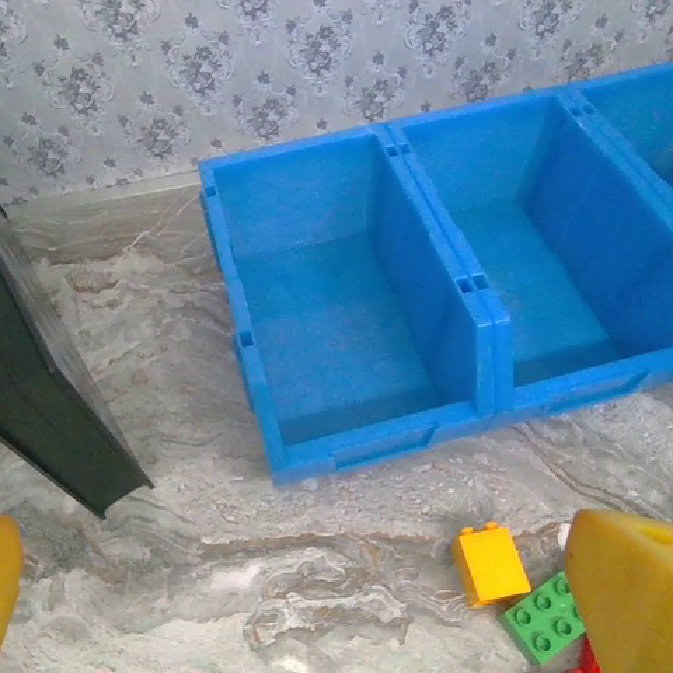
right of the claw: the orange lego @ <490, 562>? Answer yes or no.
yes
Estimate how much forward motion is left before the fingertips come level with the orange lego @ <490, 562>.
17.4 centimetres ahead.
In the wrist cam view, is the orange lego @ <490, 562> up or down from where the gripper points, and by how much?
Go 19.6 centimetres down.
